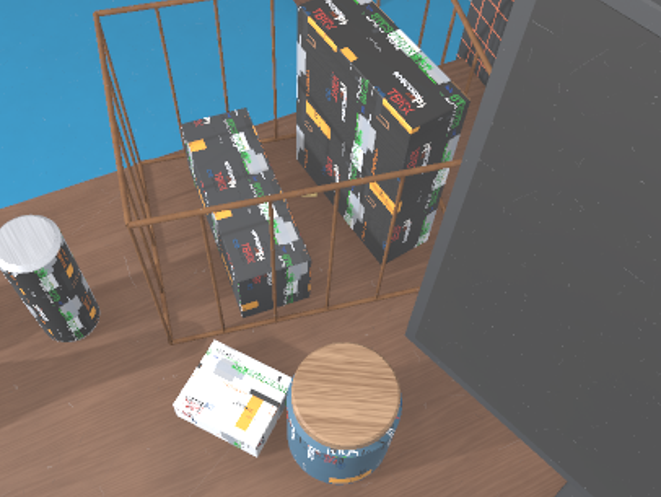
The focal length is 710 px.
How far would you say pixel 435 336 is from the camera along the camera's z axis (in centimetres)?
51.3

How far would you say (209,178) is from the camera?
658 mm

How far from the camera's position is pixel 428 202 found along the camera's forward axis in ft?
2.126

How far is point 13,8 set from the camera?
177.0 centimetres

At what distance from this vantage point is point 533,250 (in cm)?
37.1

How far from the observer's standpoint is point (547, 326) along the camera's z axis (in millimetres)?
402

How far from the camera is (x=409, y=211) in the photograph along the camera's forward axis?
637 mm
